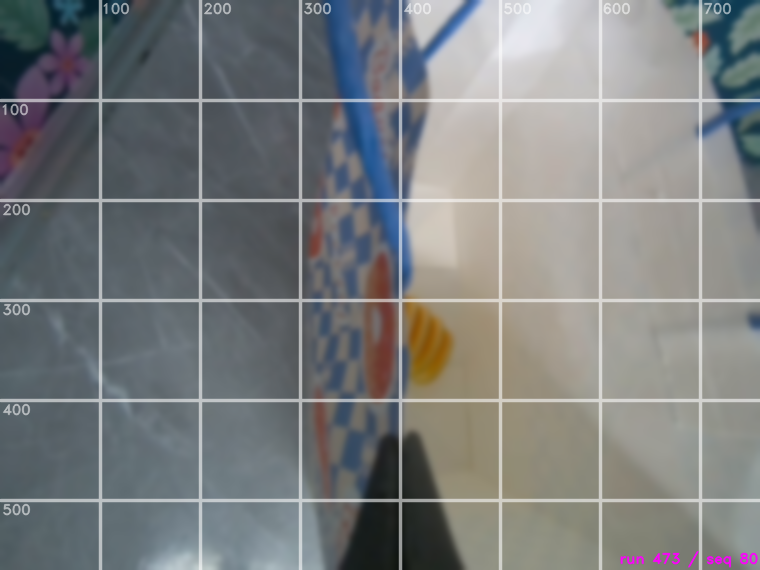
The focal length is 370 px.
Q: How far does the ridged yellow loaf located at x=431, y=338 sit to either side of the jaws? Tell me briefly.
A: Should be 1.1 inches to the right.
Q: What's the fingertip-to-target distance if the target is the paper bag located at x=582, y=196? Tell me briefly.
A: 7.5 inches, roughly.
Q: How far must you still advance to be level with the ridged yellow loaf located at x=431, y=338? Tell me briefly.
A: 7.5 inches forward.
